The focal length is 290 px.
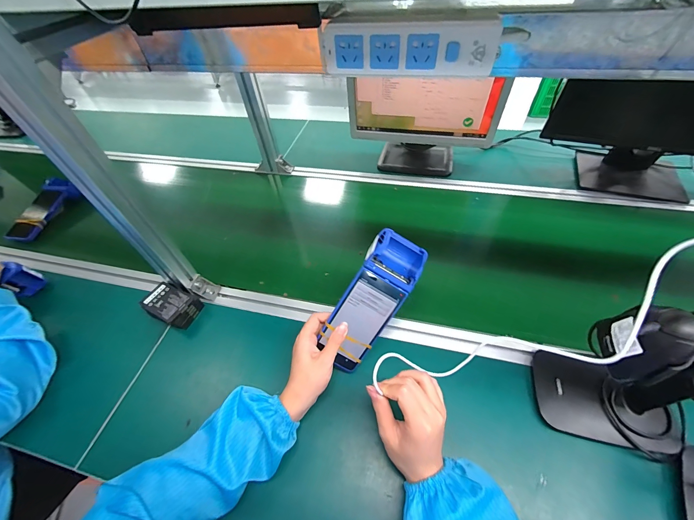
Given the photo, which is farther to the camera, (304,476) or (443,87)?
(443,87)

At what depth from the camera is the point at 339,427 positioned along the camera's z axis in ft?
1.440

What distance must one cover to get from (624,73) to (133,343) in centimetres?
83.9

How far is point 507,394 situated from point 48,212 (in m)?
1.148

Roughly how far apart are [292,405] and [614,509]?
1.406 feet

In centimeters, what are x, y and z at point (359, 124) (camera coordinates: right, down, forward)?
(3.4, -37.2, 80.1)

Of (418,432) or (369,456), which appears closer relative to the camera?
(418,432)

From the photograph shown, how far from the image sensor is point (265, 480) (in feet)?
1.303

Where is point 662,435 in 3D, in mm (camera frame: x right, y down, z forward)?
(425, 236, 394)

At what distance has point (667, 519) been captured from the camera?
0.354 metres

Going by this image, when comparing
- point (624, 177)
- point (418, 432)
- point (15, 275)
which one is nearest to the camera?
point (418, 432)

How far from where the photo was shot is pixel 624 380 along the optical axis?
0.998 ft

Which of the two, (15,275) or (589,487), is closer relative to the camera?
(589,487)

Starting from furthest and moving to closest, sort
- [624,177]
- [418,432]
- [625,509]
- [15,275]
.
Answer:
[624,177], [15,275], [625,509], [418,432]

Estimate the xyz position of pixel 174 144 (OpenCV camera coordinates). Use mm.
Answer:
(-777, -521, 1315)

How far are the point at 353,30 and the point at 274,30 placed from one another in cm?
138.0

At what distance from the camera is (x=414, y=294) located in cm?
58.8

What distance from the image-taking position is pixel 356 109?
2.544 feet

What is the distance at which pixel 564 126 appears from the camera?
2.314 feet

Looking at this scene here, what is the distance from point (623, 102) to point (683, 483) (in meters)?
0.735

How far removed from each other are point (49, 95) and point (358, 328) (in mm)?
476

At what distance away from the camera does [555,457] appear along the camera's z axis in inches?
15.74

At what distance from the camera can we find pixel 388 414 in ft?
1.174
